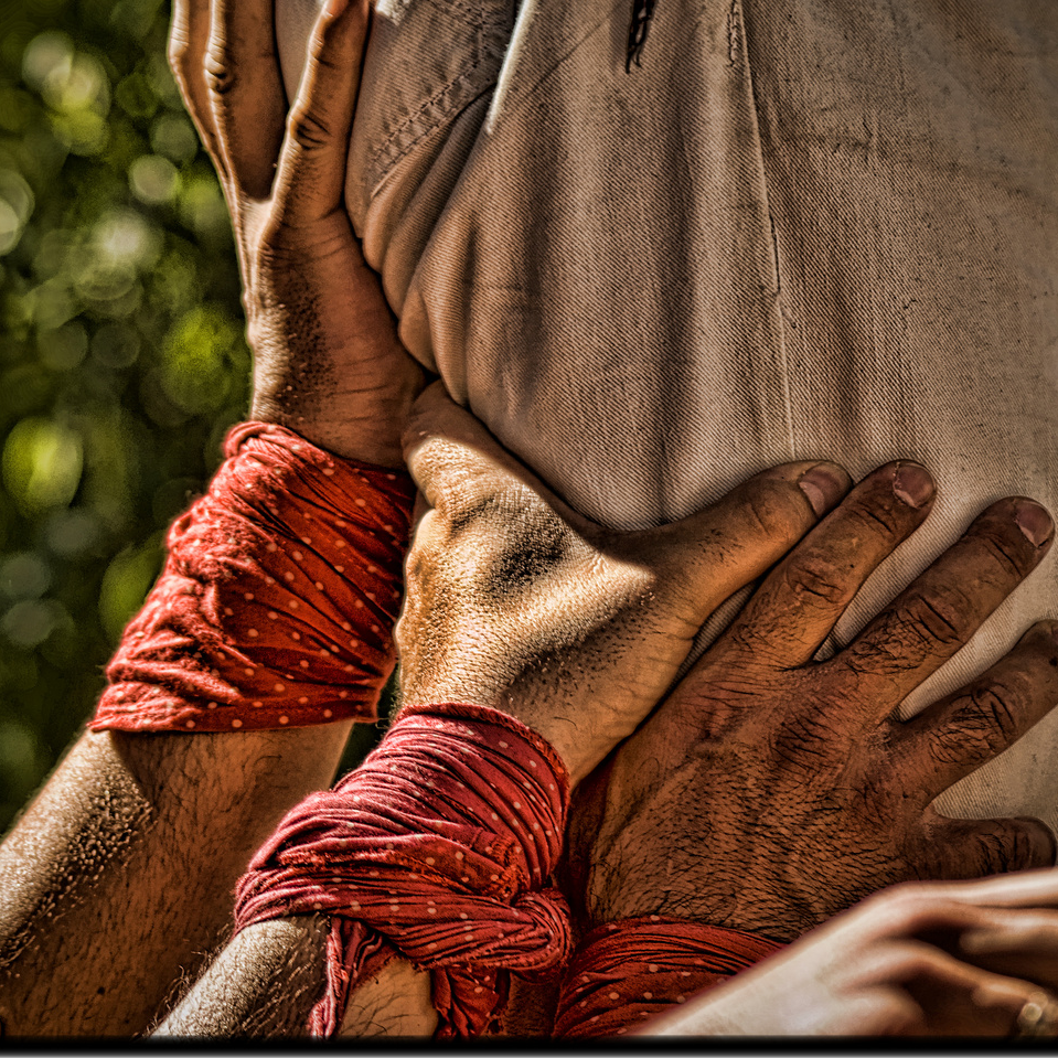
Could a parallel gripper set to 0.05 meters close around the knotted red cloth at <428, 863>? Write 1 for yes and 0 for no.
0
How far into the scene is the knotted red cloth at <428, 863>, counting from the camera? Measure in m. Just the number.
0.453
